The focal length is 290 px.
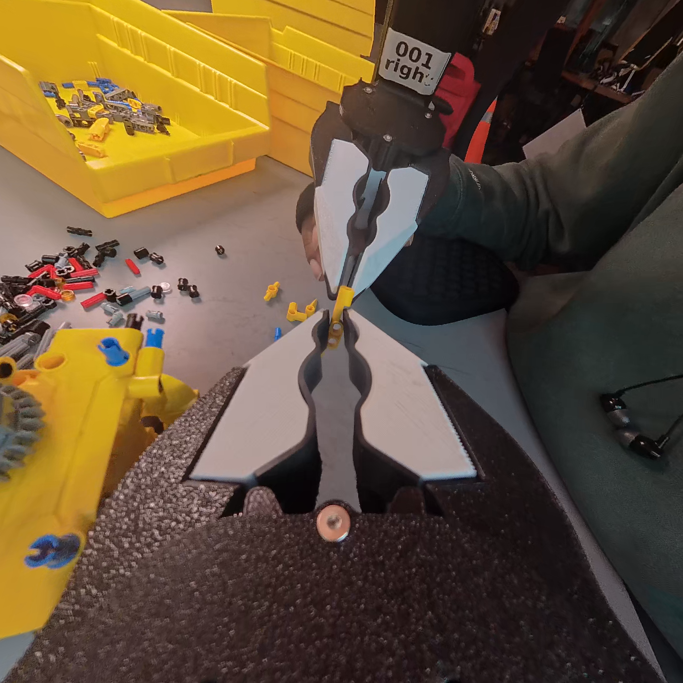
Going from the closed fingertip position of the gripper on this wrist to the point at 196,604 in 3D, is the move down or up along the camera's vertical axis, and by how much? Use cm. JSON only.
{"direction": "down", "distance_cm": 5.3}

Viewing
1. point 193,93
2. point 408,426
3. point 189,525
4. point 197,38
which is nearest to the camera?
point 189,525

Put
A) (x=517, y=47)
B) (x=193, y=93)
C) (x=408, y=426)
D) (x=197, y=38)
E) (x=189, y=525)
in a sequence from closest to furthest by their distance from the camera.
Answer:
(x=189, y=525) → (x=408, y=426) → (x=197, y=38) → (x=193, y=93) → (x=517, y=47)

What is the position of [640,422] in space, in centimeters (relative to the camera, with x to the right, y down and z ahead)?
(18.4, 5.0, 17.6)

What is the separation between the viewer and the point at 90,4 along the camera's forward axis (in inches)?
13.75

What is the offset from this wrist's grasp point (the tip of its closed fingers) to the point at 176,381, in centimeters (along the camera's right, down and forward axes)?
(-5.3, 2.7, -6.0)

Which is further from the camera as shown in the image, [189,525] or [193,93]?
[193,93]

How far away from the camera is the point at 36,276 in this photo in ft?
0.654

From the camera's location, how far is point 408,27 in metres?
0.159

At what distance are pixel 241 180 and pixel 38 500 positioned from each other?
0.366 metres

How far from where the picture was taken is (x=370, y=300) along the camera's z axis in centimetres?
27.7

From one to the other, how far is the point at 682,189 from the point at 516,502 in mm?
269

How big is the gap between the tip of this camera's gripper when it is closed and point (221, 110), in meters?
0.352

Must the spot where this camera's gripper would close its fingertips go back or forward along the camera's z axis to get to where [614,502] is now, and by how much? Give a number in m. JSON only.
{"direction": "forward", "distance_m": 0.026}

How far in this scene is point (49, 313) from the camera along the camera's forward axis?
192 mm

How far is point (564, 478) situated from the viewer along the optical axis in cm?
20.5

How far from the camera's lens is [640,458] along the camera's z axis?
17.4cm

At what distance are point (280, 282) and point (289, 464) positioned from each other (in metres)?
0.215

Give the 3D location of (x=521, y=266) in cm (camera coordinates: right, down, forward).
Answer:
(22.7, -9.4, 36.1)

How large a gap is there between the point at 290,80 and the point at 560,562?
432 mm

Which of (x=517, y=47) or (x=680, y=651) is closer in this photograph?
(x=680, y=651)

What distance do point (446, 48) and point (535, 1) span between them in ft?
4.004

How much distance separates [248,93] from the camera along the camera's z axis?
31.6 cm

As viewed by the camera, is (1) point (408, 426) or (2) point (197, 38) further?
(2) point (197, 38)

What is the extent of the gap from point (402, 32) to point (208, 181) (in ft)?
0.783

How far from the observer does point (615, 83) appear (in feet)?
7.573

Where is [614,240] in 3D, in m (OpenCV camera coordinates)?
(0.275, -0.102, 0.289)
